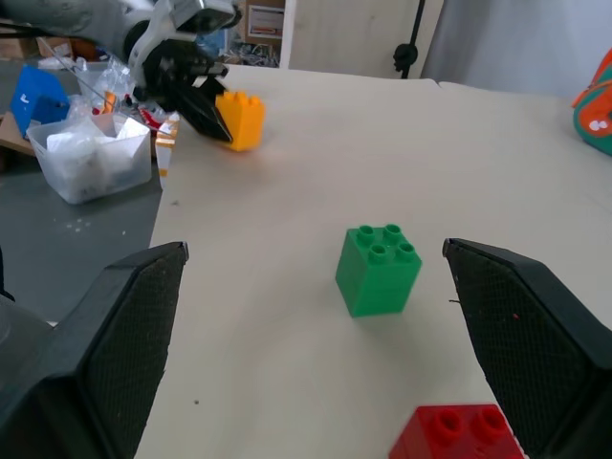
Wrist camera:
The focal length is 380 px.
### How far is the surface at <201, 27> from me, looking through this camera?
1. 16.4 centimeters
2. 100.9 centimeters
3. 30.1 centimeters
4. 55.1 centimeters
3

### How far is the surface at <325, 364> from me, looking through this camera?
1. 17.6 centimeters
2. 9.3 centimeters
1

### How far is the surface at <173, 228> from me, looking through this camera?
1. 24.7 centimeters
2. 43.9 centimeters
1

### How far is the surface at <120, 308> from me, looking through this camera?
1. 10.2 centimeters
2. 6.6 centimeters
2

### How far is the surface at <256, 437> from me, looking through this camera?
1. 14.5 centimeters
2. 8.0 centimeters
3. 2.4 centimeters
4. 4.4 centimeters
1

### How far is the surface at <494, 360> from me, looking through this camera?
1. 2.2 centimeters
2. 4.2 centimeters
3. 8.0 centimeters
3

